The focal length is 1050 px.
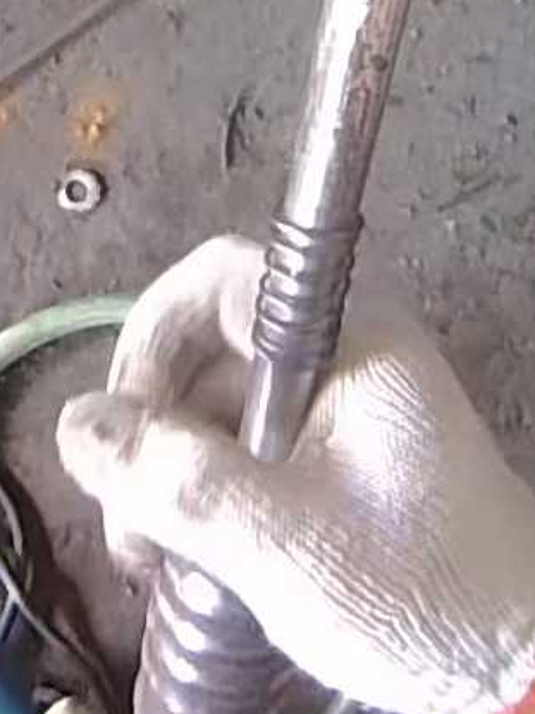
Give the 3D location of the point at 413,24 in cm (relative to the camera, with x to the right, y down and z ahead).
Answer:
(7.6, -17.2, 54.0)

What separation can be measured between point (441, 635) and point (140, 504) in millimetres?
72

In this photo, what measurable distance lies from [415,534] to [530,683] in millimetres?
47

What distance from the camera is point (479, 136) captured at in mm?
548

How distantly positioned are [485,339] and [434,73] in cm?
14.1

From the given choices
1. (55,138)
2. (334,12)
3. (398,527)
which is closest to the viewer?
(334,12)

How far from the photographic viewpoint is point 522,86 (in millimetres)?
549

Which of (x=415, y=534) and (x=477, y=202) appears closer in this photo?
(x=415, y=534)

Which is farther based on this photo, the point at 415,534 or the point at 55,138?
the point at 55,138

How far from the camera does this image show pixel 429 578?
23.4cm

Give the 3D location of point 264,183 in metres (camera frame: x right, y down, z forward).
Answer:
(-0.002, -0.091, 0.545)

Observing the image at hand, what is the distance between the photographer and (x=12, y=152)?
537 mm

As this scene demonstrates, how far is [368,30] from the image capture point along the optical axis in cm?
18.9

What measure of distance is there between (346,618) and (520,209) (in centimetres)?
36.9

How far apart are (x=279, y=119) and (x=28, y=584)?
0.274 m

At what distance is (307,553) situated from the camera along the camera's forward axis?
0.223 metres

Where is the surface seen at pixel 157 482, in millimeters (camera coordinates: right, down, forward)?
(-23, 26, 222)

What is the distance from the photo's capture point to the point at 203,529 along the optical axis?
0.725 ft

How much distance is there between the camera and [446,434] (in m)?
0.248

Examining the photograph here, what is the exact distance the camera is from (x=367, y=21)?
0.188 meters

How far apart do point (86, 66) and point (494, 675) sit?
1.286 ft

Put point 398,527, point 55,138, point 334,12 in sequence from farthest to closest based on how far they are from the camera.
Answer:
1. point 55,138
2. point 398,527
3. point 334,12

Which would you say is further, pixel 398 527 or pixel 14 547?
pixel 14 547
